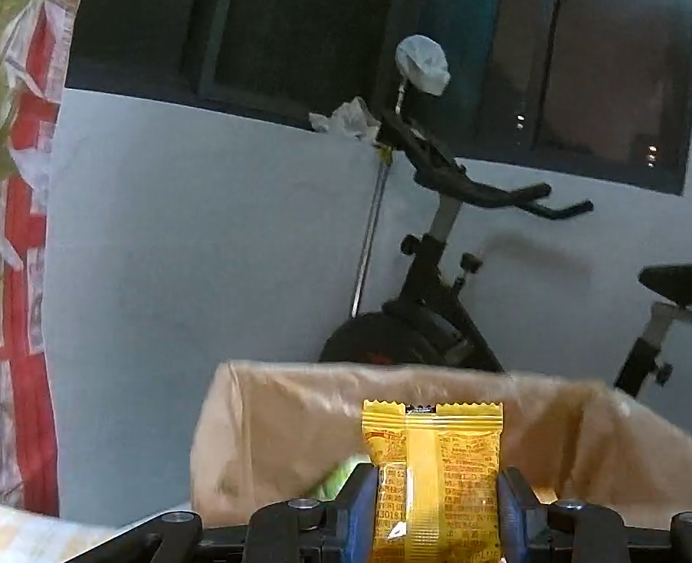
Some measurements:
**Question:** How far into the scene is the spot at pixel (125, 180), counting from the camera in metres? Answer in JSON.
**Answer:** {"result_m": 1.11}

**Question:** Quick check: how far is the spot at pixel (162, 76) from the spot at pixel (690, 156) in metres? Answer in JSON.
**Answer:** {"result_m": 1.31}

**Question:** The spot at pixel (391, 158) closer than 0.8 m to the lens? Answer in JSON.
**Answer:** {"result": false}

**Question:** Is it the case that the spot at pixel (690, 156) lies farther from the camera than the spot at pixel (309, 255)? Answer in JSON.
**Answer:** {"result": false}

**Question:** Let me know the depth of the spot at pixel (142, 549). In metres, please. Answer in JSON.
**Answer:** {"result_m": 0.09}

**Question:** what depth is the spot at pixel (162, 76) at
In metres, please. Answer in JSON.
**Answer:** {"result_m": 1.29}

**Question:** What is the depth value of the spot at pixel (94, 7) in metres? Answer in JSON.
**Answer:** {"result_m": 1.11}

**Question:** In the actual world, the spot at pixel (94, 7) is how far from the spot at pixel (125, 180) in metres? Answer in JSON.
**Answer:** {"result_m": 0.43}

